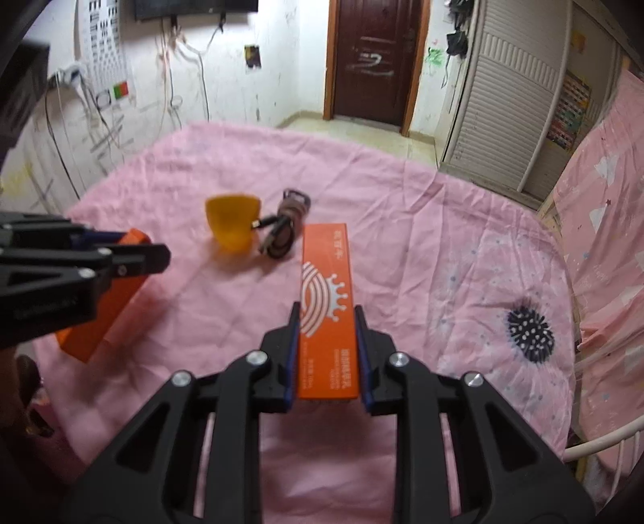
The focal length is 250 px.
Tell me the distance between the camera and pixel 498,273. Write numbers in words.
Seven inches.
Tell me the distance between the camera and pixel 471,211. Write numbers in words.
Eight inches.
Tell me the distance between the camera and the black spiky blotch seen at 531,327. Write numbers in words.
Five inches.
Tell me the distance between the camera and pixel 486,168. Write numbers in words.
Sixty-three inches.
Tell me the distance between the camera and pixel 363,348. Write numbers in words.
Three inches.
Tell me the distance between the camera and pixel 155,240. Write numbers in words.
Seven inches.
